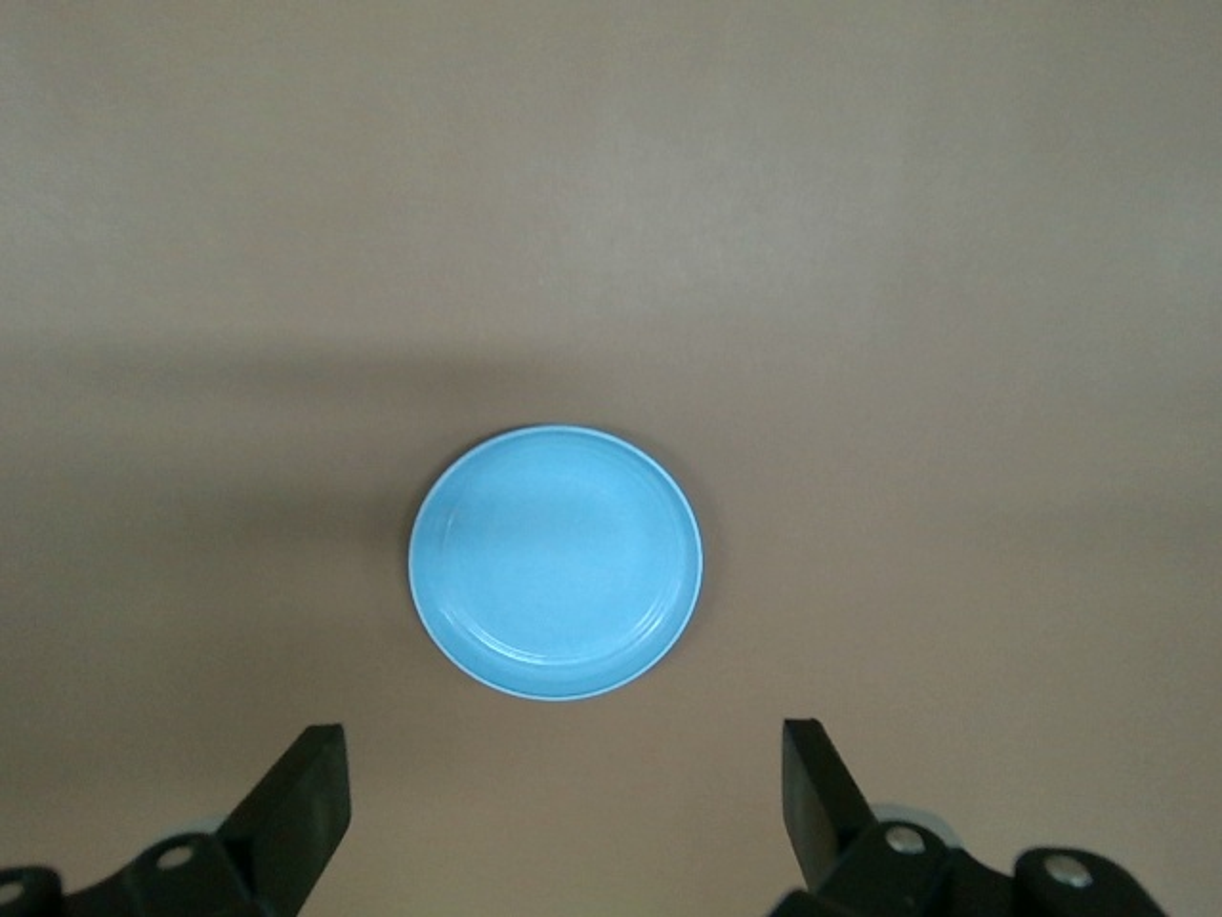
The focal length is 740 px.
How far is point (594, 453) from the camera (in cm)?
50.4
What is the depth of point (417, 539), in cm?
49.1
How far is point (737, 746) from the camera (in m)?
0.565
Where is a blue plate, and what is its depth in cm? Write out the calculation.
Pixel: (554, 554)
Opposite edges: (409, 563), (701, 563)
Apparent size = 701 - 409 = 292 px
True size ≈ 19.8 cm
Depth = focal length * true size / apparent size = 740 * 19.8 / 292 = 50.2 cm
